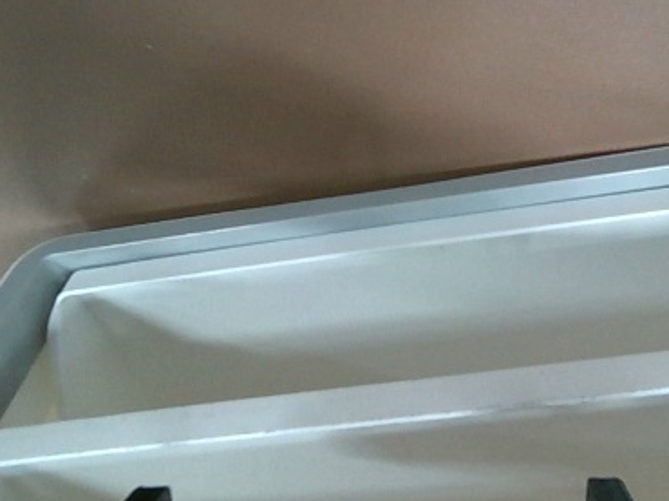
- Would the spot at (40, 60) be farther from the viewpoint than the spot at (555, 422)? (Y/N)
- Y
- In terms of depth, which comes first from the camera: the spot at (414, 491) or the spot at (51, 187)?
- The spot at (414, 491) is the nearer one.
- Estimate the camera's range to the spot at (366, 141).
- Close to 9.0 inches.
